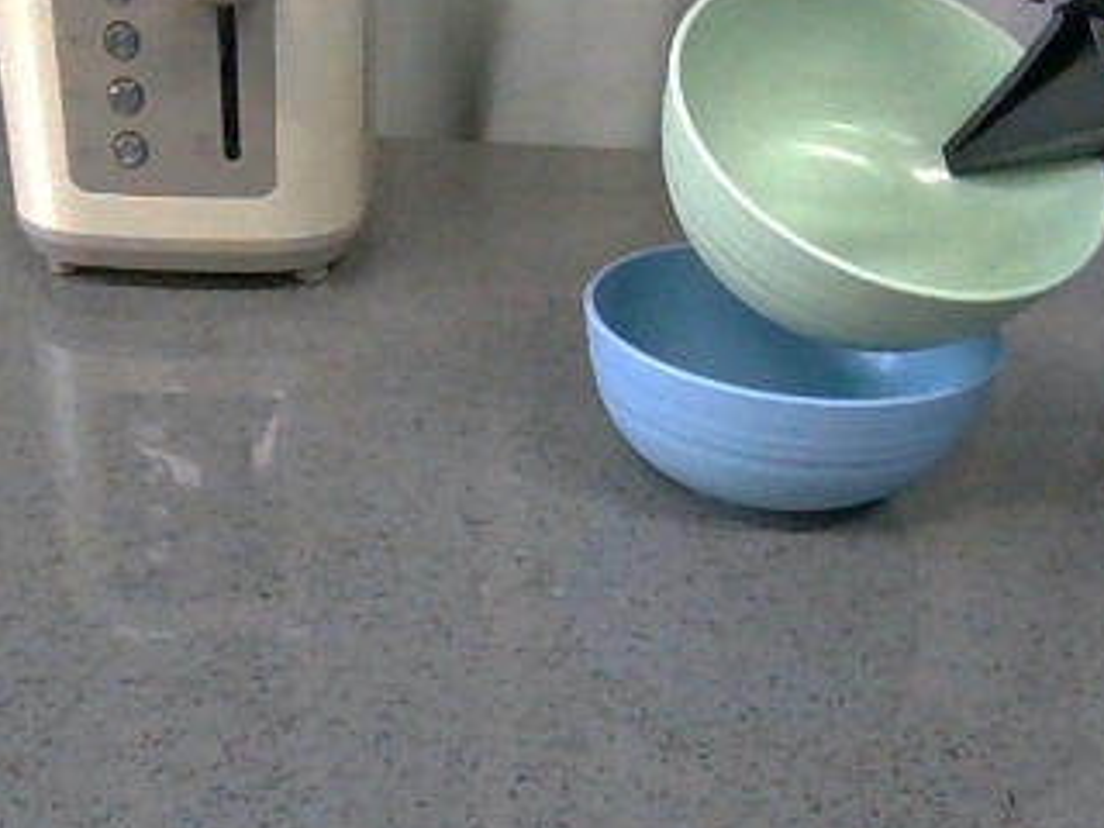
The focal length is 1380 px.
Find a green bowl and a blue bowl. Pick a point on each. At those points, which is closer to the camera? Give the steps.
Green bowl: at (819, 94), depth ≈ 46.3 cm
Blue bowl: at (764, 415), depth ≈ 39.3 cm
Depths: 39.3 < 46.3
Answer: blue bowl
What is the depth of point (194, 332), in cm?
55.4
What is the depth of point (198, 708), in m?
0.350
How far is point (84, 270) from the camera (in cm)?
60.5
